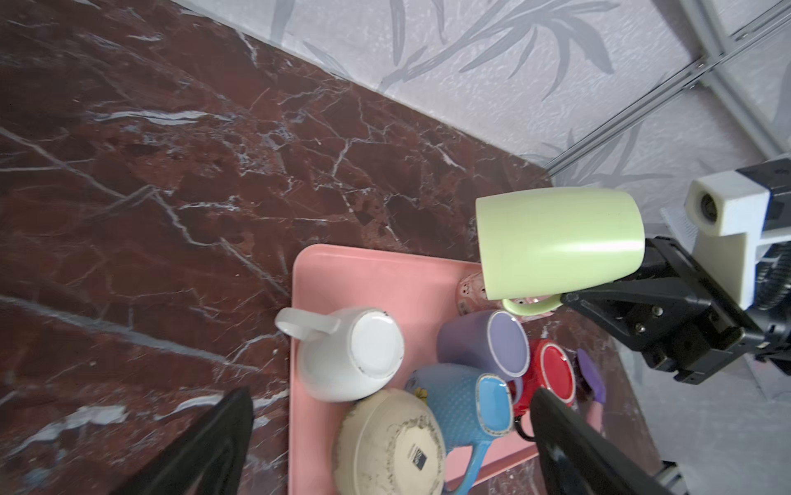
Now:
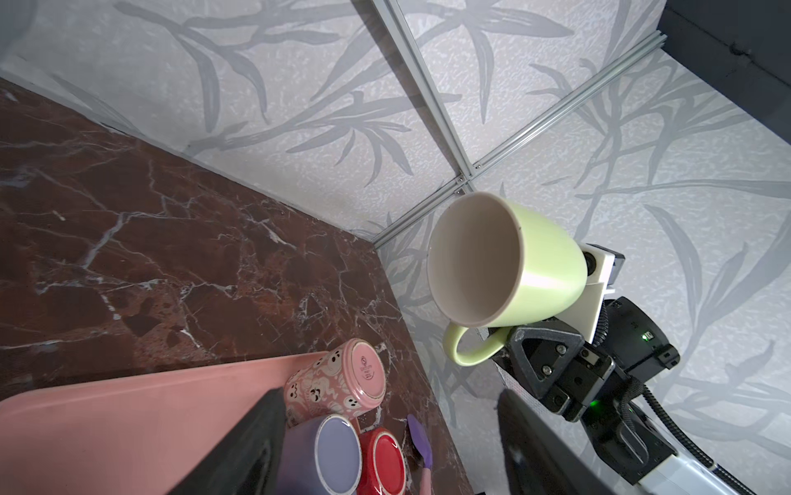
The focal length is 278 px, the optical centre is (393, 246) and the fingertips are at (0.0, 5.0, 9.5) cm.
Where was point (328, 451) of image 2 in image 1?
[499, 336]
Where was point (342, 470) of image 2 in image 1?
[512, 355]
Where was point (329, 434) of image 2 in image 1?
[500, 323]
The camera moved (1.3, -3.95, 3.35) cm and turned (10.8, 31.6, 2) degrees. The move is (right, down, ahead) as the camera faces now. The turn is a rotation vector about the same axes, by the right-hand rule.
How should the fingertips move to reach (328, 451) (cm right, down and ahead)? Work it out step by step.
Same point in image 1: (499, 336)
Lens distortion: small, but non-square pixels can throw off triangulation
Estimated depth ≈ 29.2 cm
Right of the camera ≈ -6.8 cm
Down from the camera ≈ 20.3 cm
From the fingertips = (right, down, depth) - fingertips = (-6.8, 20.3, 29.2) - (0.0, 5.0, 9.5) = (-6.8, 15.3, 19.7) cm
If I closed now, would that point be between the fingertips? no
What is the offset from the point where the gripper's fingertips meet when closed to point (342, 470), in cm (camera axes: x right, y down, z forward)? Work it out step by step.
Same point in image 1: (512, 355)
Lens distortion: small, but non-square pixels can throw off triangulation
Estimated depth ≈ 29.5 cm
Right of the camera ≈ -5.4 cm
Down from the camera ≈ 22.4 cm
From the fingertips = (right, down, depth) - fingertips = (-5.4, 22.4, 29.5) - (0.0, 5.0, 9.5) = (-5.4, 17.4, 20.0) cm
If I closed now, would that point be between the fingertips? no
